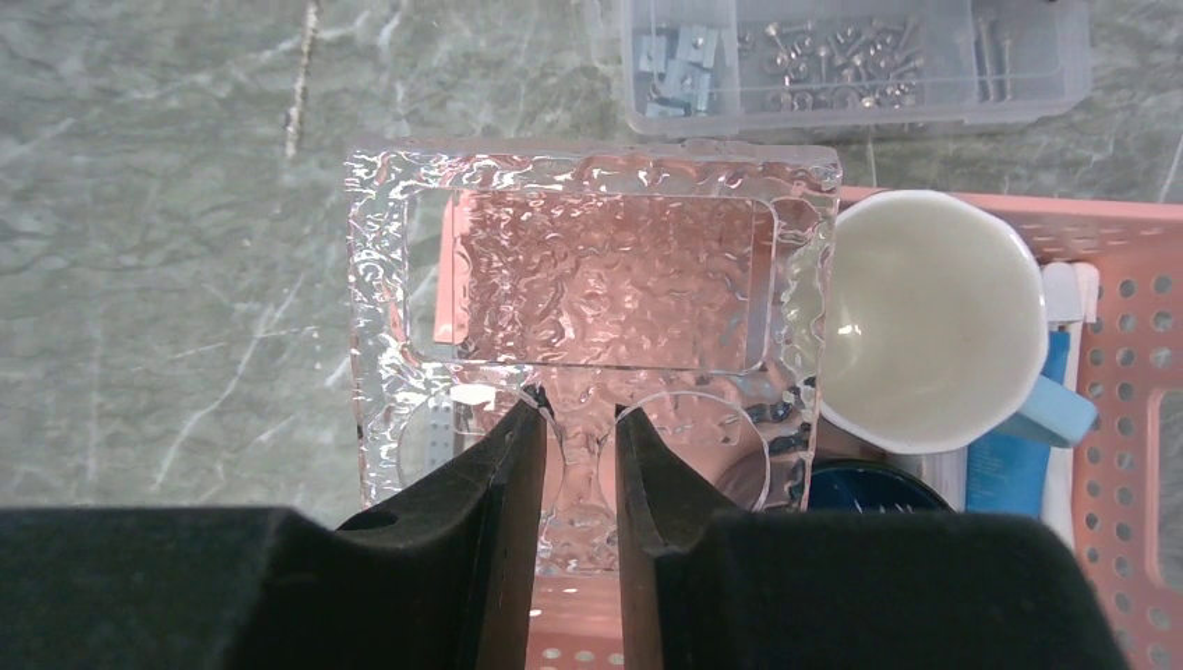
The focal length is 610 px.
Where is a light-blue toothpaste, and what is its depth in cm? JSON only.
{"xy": [1007, 473], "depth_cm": 26.0}
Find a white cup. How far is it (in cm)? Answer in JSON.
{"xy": [927, 321], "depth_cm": 22.3}
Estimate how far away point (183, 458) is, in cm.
30.5
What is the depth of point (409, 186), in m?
0.13
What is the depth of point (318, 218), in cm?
31.0
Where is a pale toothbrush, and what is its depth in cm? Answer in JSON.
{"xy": [1066, 299], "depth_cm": 25.4}
